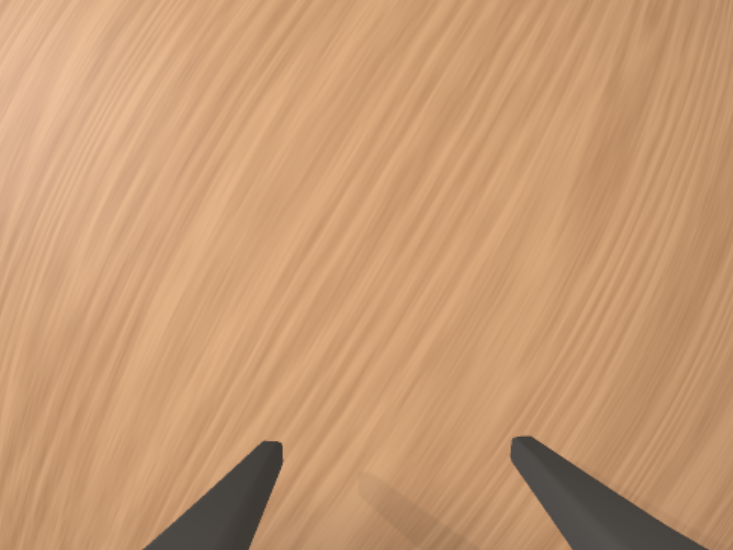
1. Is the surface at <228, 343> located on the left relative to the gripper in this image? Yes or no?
Yes
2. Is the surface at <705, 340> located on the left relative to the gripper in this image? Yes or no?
No
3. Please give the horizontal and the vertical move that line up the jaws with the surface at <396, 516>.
Adjust 3 mm right and 40 mm down.
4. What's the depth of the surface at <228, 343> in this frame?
Looks like 158 mm.
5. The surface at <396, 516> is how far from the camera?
Approximately 161 mm.
